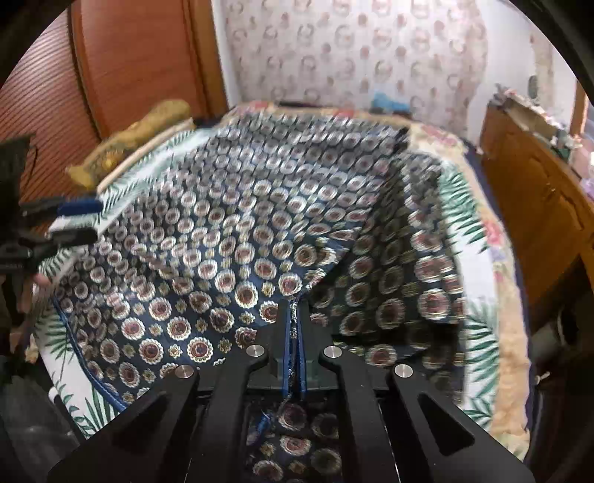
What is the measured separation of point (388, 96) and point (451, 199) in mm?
1845

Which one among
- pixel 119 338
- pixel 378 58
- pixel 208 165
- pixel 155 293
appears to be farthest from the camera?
pixel 378 58

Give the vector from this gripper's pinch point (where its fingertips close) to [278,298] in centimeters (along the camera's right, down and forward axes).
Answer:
(-0.9, -0.4, 1.2)

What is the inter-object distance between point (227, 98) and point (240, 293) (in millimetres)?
2446

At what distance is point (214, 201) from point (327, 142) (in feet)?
0.450

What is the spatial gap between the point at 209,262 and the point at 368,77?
200.3 centimetres

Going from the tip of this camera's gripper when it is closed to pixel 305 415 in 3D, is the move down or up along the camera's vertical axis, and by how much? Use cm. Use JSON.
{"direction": "down", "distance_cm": 4.8}

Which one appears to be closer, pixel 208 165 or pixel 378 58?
pixel 208 165

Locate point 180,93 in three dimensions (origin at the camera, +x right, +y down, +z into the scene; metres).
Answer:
(-0.607, -0.843, 0.943)

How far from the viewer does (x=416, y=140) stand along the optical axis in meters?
0.911

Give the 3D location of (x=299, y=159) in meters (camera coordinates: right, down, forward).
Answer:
(0.009, -0.094, 0.234)

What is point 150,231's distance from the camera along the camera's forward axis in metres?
0.186

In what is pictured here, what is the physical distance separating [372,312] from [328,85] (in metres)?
2.065

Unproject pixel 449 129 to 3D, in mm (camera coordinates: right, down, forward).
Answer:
(1340, -984, 1397)

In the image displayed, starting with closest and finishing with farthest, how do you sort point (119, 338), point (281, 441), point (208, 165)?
point (281, 441) → point (119, 338) → point (208, 165)

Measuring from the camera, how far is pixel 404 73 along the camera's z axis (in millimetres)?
1269

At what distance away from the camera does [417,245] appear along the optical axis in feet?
0.398

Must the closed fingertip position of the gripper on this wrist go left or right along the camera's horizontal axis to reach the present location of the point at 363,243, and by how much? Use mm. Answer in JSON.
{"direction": "right", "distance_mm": 49}

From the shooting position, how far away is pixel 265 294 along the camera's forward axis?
0.474ft

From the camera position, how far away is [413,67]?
1.186 m

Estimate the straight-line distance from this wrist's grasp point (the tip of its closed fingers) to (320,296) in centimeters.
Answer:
2.0

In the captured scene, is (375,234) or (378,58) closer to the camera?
(375,234)

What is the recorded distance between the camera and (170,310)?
0.134 metres

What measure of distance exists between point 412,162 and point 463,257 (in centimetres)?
10.9

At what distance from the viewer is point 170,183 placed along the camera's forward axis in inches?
8.68

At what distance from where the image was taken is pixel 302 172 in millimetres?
223

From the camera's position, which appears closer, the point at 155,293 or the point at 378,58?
the point at 155,293
